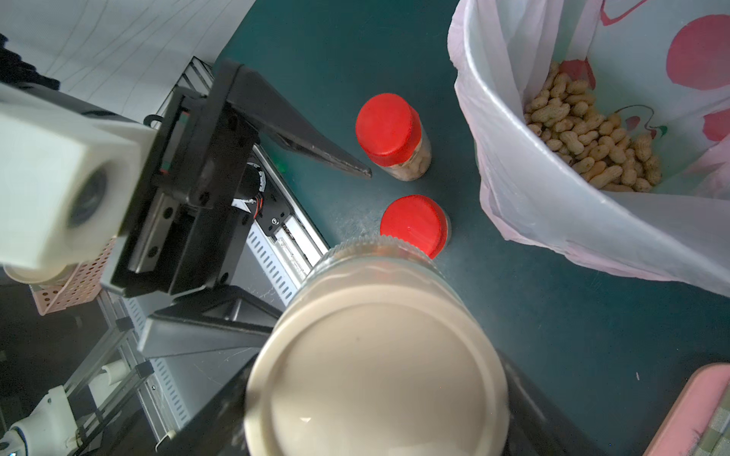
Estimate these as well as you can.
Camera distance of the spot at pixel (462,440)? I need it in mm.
75 mm
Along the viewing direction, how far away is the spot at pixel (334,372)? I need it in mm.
74 mm
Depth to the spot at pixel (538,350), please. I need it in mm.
338 mm
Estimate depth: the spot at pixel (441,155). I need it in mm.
388 mm
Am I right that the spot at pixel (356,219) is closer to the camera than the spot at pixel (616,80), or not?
no
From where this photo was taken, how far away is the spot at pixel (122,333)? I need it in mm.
571 mm
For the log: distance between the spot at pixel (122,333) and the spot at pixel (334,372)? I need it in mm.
767 mm
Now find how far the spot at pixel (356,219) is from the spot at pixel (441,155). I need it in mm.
165 mm
